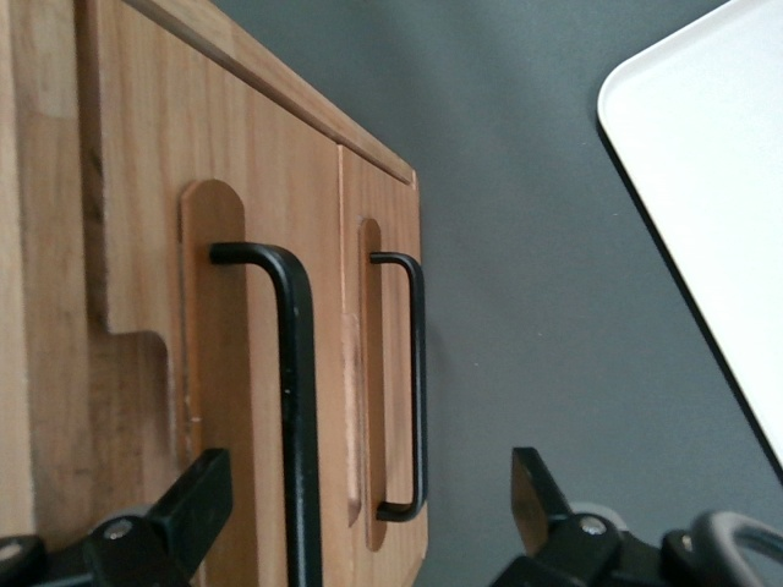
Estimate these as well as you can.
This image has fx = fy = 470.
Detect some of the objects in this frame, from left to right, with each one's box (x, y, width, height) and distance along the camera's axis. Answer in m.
wooden cabinet: [0, 0, 427, 587]; 0.116 m
white tray: [598, 0, 185, 463]; 0.338 m

